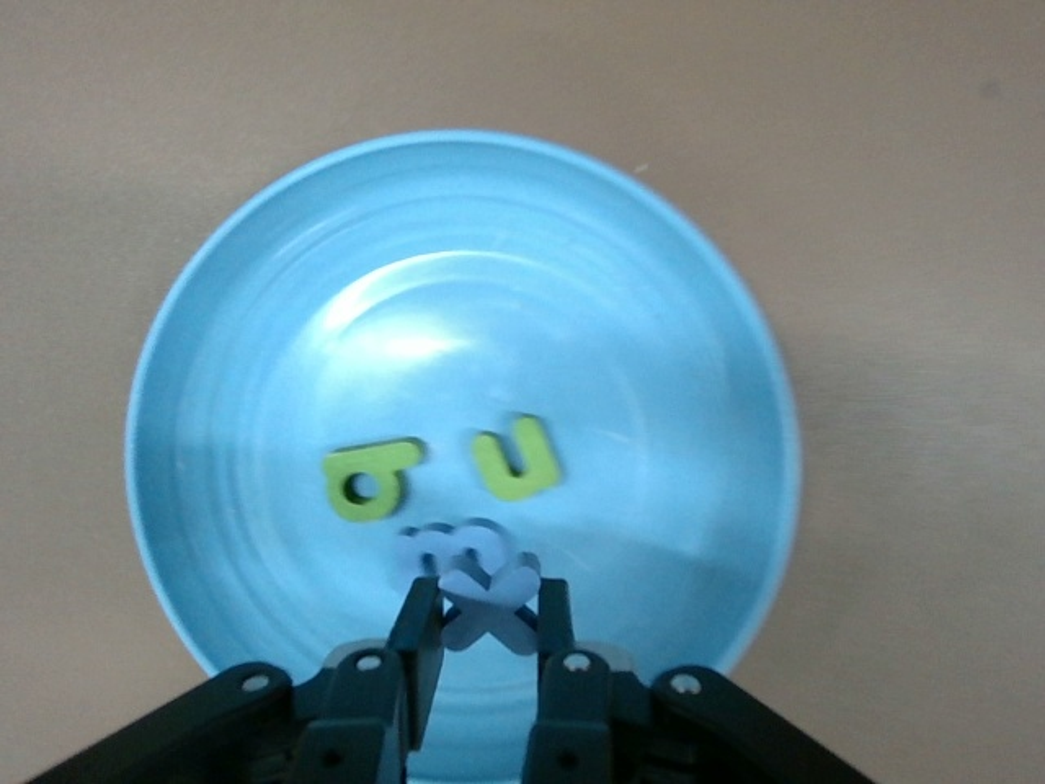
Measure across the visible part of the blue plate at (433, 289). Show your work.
True size: about 19.2 cm
Edges: (129, 407), (790, 401)
Apparent size = sqrt((790 - 129)^2 + (407 - 401)^2) = 661 px
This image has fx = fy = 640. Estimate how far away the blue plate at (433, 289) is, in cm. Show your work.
Distance from the camera = focal length * true size / apparent size = 640 * 19.2 / 661 = 18.6 cm
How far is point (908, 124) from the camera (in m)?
0.196
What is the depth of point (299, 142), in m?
0.202
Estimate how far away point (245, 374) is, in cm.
19.8
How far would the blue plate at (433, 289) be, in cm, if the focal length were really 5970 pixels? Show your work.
Distance from the camera = focal length * true size / apparent size = 5970 * 19.2 / 661 = 173.4 cm
